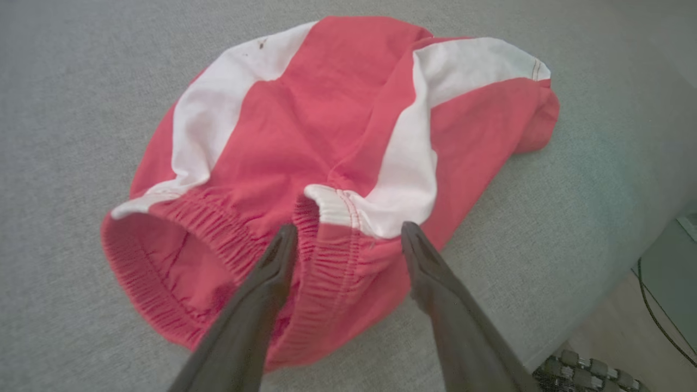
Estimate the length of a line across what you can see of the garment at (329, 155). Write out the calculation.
Actual span ≈ 21.1 cm
Endpoints: (163, 335), (437, 38)
Span in the image = √((437 − 163)² + (335 − 38)²) = 404 px
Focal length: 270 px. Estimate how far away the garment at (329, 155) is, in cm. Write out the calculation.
Depth = focal length × actual span / span in the image = 270 × 21.1 / 404 = 14.1 cm
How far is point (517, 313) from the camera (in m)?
0.179
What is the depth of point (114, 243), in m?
0.116
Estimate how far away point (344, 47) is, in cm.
15.2
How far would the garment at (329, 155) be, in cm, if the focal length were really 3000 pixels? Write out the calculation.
Depth = focal length × actual span / span in the image = 3000 × 21.1 / 404 = 156.7 cm
